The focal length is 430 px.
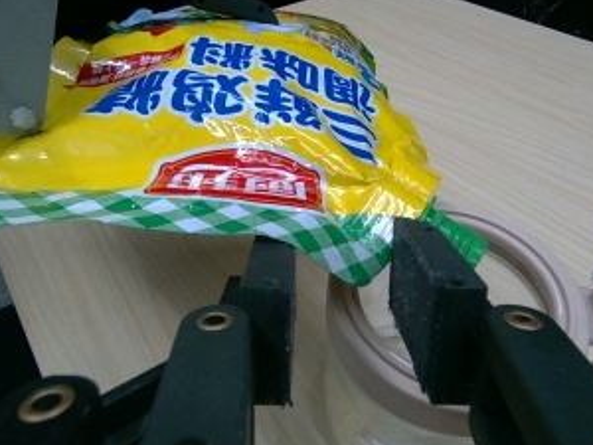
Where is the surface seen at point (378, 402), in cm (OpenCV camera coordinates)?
(2.4, 5.2, 12.4)

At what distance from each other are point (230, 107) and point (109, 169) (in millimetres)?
37

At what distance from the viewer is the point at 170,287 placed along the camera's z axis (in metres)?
0.253

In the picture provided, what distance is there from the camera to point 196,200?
10.9 cm

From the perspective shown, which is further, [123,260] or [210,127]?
[123,260]

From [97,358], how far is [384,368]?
16.7 cm

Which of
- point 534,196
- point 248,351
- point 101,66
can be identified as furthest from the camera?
point 534,196

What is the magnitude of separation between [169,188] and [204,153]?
0.048 ft

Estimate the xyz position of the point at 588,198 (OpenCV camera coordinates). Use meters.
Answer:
(0.206, -0.017, 0.296)

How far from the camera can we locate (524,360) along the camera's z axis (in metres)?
0.059

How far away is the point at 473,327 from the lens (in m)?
0.073

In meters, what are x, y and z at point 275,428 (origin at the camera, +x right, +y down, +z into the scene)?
(-0.009, 0.094, 0.196)

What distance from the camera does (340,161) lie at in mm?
123

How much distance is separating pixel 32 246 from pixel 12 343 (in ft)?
0.200

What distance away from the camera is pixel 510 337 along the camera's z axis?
65mm

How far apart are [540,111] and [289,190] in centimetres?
35.3

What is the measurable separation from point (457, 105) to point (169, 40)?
30.8 cm

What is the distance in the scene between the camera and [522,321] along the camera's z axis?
0.069 m

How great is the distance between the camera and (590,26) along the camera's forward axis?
1558 mm

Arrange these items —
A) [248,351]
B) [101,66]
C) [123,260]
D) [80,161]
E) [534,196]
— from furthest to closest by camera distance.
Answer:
[534,196] → [123,260] → [101,66] → [80,161] → [248,351]

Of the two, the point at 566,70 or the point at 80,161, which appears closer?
the point at 80,161

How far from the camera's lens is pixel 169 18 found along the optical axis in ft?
0.546

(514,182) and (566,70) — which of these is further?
(566,70)
